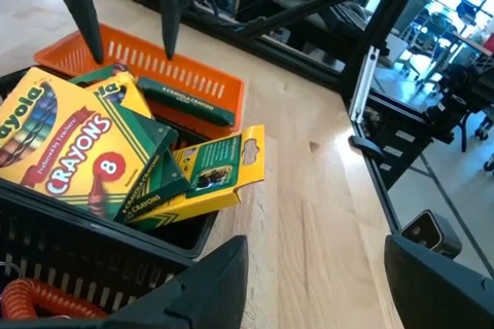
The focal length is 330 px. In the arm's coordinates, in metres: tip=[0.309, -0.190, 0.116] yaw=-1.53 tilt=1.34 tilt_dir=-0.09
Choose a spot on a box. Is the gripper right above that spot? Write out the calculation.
Box: pixel (61, 142)
Going straight down, the gripper lands: below the image
Offset right in the image: about -0.118 m
Offset up in the image: about 0.091 m
Image right, in the arm's axes = (cos(yaw), sin(yaw)) = (cos(-1.53), sin(-1.53)) = (0.041, -0.999)
Image up, in the arm's axes = (-sin(yaw), cos(yaw)) = (0.999, 0.041)
Move = offset right * image right + offset up * image up = -0.118 * (0.041, -0.999) + 0.091 * (0.999, 0.041) = (0.086, 0.122) m
Goal = tip + move = (0.309, -0.190) + (0.086, 0.122) = (0.395, -0.068) m
Distance to move = sqrt(0.086^2 + 0.122^2) = 0.149 m
Lined up (within 0.02 m)? 0.149 >= 0.02, so no
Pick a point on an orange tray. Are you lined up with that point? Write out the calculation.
Orange tray: pixel (189, 76)
Going straight down, the gripper lands: below the image
Offset right in the image: about -0.084 m
Offset up in the image: about 0.273 m
Image right, in the arm's axes = (cos(yaw), sin(yaw)) = (cos(-1.53), sin(-1.53)) = (0.041, -0.999)
Image up, in the arm's axes = (-sin(yaw), cos(yaw)) = (0.999, 0.041)
Move = offset right * image right + offset up * image up = -0.084 * (0.041, -0.999) + 0.273 * (0.999, 0.041) = (0.269, 0.095) m
Goal = tip + move = (0.309, -0.190) + (0.269, 0.095) = (0.578, -0.095) m
Distance to move = sqrt(0.269^2 + 0.095^2) = 0.285 m
Lined up (within 0.02 m)? 0.285 >= 0.02, so no
